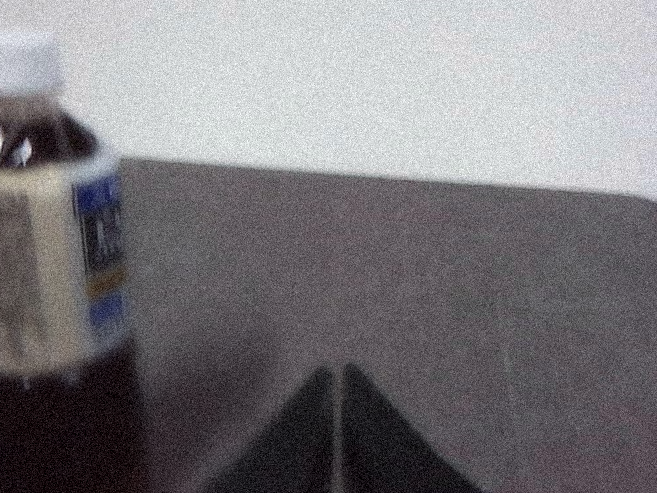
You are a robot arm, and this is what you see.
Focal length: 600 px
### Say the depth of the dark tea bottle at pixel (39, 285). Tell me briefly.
Approximately 0.194 metres.

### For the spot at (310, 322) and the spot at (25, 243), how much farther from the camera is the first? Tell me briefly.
0.238 metres.

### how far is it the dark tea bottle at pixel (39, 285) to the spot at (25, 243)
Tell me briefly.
Just about 0.015 metres.

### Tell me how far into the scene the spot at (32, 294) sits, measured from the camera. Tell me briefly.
It's 0.195 metres away.

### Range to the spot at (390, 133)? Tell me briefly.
0.710 metres or so.

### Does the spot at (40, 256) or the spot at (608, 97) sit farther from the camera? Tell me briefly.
Farther: the spot at (608, 97)

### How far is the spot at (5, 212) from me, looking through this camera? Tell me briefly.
The spot at (5, 212) sits about 0.182 metres away.

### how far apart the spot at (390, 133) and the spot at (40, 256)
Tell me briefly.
approx 0.562 metres

